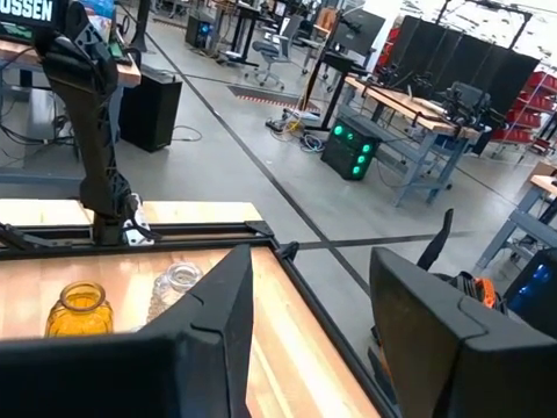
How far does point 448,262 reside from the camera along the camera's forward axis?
287.4 centimetres

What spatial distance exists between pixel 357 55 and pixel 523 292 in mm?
2482

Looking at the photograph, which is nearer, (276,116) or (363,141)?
(363,141)

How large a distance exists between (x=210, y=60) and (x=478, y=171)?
13.332 feet

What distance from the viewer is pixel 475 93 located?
130.90 inches

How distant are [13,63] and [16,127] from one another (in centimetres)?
85.0

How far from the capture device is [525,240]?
296.0cm

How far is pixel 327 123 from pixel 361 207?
141.9cm

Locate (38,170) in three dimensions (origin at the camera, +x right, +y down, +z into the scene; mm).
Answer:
(-1181, -192, 1860)

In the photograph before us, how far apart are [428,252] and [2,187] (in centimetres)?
202.5

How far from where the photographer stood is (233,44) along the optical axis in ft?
17.545

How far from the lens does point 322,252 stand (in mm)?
2482

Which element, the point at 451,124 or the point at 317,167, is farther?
the point at 317,167

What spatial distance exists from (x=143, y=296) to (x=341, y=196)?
271.3 centimetres

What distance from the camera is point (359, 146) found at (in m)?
3.440

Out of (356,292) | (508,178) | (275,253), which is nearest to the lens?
(275,253)

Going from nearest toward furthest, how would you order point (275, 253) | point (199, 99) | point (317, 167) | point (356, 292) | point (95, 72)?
point (95, 72), point (275, 253), point (356, 292), point (317, 167), point (199, 99)

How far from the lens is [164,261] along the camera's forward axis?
78.3 cm

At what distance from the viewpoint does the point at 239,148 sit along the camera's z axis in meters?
3.436

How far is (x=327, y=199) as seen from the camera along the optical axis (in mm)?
3140

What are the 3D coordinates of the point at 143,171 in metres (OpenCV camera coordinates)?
(-0.920, -0.257, 2.585)

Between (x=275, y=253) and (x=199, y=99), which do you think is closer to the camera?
(x=275, y=253)

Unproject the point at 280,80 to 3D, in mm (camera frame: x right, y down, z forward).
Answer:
(27, -1834, 5424)
